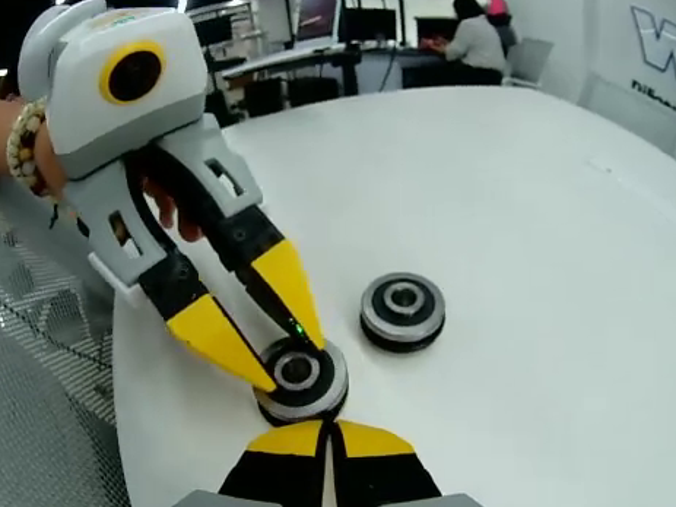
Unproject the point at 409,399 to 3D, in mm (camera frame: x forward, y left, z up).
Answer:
(125, -33, -66)

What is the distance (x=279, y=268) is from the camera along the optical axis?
0.126 m

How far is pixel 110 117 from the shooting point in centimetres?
7.6

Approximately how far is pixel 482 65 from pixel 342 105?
1662 mm

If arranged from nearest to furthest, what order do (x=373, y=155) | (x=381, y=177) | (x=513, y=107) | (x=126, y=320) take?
(x=126, y=320)
(x=381, y=177)
(x=373, y=155)
(x=513, y=107)

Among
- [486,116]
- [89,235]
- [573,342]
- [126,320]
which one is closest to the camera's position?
[89,235]

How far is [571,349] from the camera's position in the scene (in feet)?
0.425

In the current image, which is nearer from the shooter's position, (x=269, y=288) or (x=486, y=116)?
(x=269, y=288)

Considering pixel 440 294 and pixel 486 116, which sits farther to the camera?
pixel 486 116

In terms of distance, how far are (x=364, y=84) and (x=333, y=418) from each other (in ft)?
6.715

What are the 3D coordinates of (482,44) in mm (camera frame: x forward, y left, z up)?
(1463, -915, 1331)

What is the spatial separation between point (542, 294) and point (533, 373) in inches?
2.33

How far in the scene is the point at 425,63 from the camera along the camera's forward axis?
5.396 feet

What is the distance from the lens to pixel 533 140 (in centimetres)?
37.1

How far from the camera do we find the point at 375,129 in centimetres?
40.4

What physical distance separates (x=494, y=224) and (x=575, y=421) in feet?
0.522

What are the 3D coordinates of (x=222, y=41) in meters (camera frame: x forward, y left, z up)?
(2.619, 1.235, 2.339)

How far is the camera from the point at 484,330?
0.488 ft

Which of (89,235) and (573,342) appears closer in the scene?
(89,235)

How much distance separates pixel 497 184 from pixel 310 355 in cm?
24.6

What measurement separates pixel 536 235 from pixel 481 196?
6.5 centimetres

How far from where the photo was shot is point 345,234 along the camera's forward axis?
0.729 ft

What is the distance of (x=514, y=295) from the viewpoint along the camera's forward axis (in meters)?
0.164
